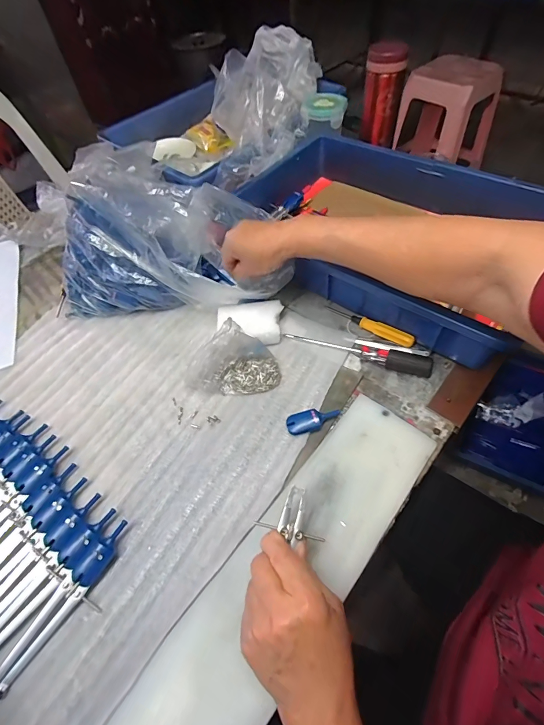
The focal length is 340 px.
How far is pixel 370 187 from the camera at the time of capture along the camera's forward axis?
0.615m

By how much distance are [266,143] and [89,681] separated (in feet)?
2.294

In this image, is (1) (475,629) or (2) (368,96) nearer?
(1) (475,629)

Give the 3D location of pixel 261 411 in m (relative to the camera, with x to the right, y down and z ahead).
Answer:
(-0.012, 0.057, 0.388)

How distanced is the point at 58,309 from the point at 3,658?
1.337 ft

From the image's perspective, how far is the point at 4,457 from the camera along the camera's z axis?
36.6cm

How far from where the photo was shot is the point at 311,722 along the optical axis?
210 mm

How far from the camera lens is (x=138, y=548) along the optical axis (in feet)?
1.038

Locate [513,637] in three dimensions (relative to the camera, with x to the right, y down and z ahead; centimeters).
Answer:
(15.7, 18.0, 22.1)

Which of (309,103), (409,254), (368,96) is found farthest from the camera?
(309,103)

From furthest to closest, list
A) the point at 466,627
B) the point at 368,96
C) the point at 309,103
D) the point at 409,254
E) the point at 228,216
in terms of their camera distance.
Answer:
the point at 309,103
the point at 368,96
the point at 228,216
the point at 466,627
the point at 409,254

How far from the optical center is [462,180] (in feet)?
1.659

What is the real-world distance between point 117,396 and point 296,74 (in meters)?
0.686

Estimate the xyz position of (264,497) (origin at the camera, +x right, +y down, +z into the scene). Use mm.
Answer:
(-7, 131, 329)

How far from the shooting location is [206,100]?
30.26 inches

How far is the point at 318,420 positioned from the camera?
0.364 metres

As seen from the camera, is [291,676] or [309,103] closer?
[291,676]

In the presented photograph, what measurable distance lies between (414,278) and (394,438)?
160 mm

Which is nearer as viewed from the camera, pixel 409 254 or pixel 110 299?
pixel 409 254

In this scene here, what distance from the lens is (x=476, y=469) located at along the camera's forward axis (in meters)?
0.948

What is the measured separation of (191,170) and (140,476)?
1.882ft

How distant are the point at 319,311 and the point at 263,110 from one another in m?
0.389

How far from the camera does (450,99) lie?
145.5 centimetres
